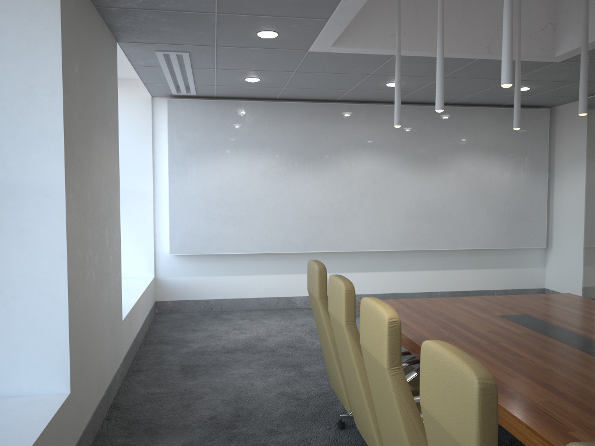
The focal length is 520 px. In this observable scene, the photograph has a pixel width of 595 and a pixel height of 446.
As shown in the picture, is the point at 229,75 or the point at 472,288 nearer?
the point at 229,75

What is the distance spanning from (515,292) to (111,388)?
737 centimetres

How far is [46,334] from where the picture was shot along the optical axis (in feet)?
11.2

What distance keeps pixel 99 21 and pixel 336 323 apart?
130 inches

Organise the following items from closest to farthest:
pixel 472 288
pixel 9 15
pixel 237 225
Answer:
pixel 9 15 → pixel 237 225 → pixel 472 288

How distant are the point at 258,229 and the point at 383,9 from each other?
408 cm

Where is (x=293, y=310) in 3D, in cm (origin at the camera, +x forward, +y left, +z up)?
(863, 7, -146)

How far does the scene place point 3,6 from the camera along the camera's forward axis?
328 centimetres

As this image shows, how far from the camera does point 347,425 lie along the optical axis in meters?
4.31

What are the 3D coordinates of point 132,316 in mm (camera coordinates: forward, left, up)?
(6119, 1956, -1114)

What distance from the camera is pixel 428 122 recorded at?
28.8 ft

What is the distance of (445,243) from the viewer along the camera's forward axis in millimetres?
8957

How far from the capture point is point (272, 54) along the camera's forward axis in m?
5.76

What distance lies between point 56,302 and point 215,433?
1.69 m

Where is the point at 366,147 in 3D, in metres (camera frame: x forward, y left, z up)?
(8.64, -1.15, 1.26)

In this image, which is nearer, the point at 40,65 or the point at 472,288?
the point at 40,65

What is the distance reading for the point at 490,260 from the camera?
30.6 ft

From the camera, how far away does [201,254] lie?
850 centimetres

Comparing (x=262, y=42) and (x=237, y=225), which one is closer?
(x=262, y=42)

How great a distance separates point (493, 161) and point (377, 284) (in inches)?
117

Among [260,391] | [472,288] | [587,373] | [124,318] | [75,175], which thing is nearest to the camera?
[587,373]

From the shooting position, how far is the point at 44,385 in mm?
3441

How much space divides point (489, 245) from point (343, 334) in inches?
263
